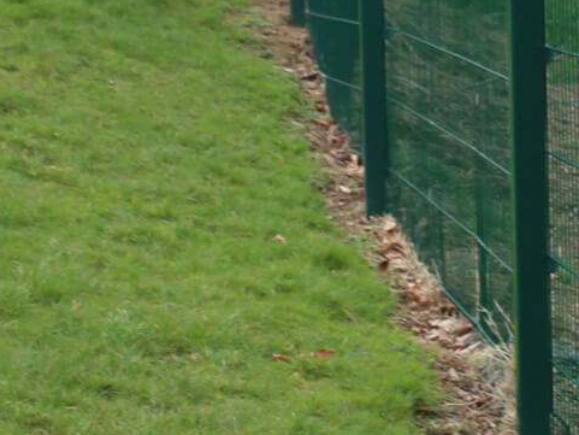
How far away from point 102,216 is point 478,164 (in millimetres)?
1793

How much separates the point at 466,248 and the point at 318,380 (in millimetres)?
760

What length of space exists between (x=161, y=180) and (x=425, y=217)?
50.2 inches

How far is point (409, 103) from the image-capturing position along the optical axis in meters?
6.38

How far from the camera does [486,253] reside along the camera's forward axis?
5129 millimetres

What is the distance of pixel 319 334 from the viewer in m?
5.50

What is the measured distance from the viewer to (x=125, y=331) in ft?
16.9

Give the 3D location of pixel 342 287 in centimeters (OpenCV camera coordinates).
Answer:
(20, 26, 605)

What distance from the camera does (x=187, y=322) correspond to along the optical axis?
5.35 metres

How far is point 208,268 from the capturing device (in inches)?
236

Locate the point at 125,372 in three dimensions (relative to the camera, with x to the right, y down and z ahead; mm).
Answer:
(-472, 453, 4882)

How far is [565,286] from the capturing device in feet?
13.7

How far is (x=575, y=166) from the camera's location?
394 centimetres

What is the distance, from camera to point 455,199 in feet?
18.2

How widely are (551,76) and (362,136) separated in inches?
124

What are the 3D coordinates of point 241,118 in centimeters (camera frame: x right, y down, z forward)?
(-23, -49, 806)

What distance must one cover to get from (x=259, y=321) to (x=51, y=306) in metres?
0.69
